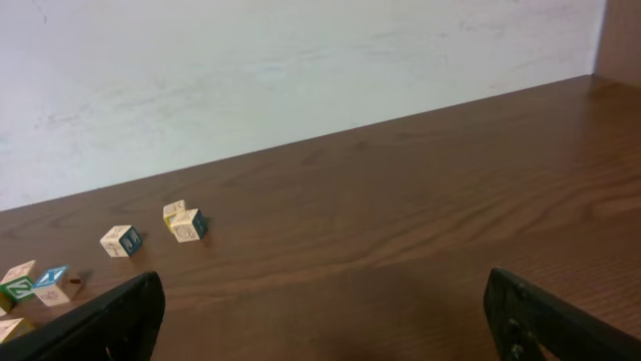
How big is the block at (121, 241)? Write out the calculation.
True span: about 4.0 cm
Edges: (112, 229), (131, 254)
Span in the image = sqrt((131 - 112)^2 + (254 - 229)^2) = 31 px
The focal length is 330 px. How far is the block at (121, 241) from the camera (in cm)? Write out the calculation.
Distance = focal length * true span / span in the image = 330 * 4.0 / 31 = 42.6 cm
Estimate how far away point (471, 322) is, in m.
0.251
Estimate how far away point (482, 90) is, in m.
0.607
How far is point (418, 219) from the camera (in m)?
0.366
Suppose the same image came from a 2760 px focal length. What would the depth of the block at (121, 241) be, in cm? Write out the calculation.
Distance = focal length * true span / span in the image = 2760 * 4.0 / 31 = 356.1 cm
